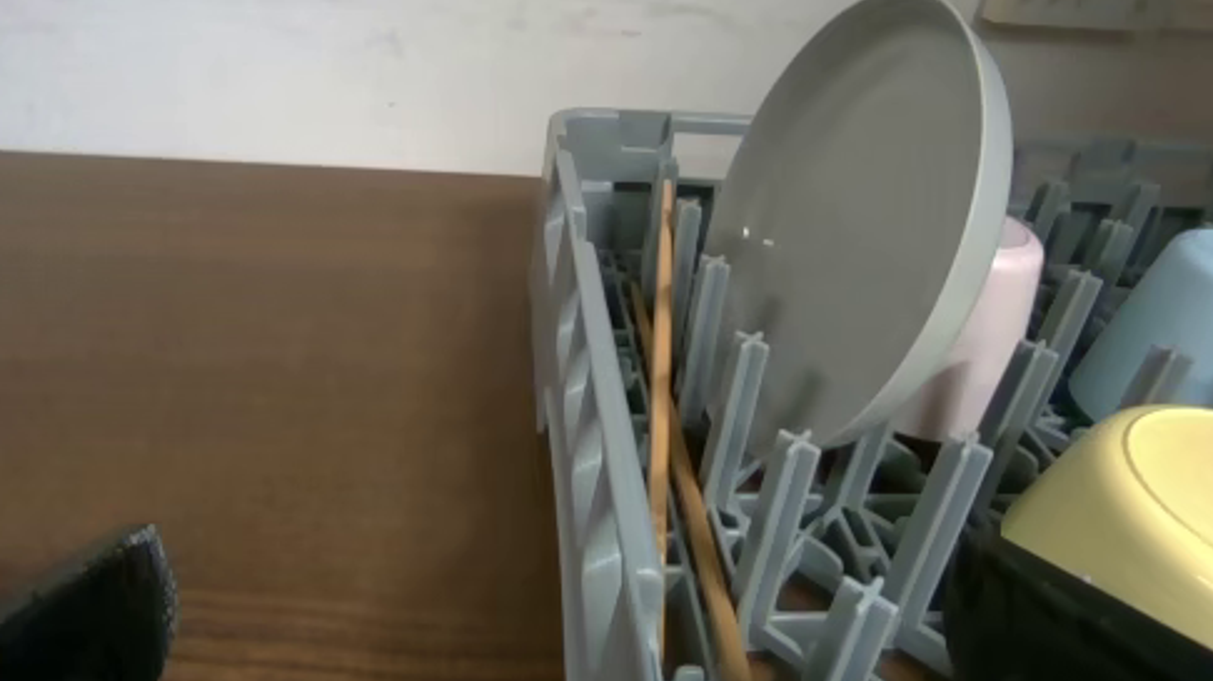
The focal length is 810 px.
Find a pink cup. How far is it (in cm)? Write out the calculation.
Location: (942, 412)
Edges: (925, 438), (1037, 241)
Apparent size = √((1037 − 925)² + (438 − 241)²) = 227 px
True size ≈ 9.3 cm
Depth = focal length × true size ÷ apparent size = 810 × 9.3 ÷ 227 = 33.2 cm
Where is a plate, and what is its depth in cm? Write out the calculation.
Location: (857, 215)
Edges: (751, 435), (960, 18)
Apparent size = √((960 − 751)² + (435 − 18)²) = 466 px
True size ≈ 17.0 cm
Depth = focal length × true size ÷ apparent size = 810 × 17.0 ÷ 466 = 29.5 cm
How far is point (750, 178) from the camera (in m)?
0.382
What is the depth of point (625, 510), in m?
0.198
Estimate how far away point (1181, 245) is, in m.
0.339
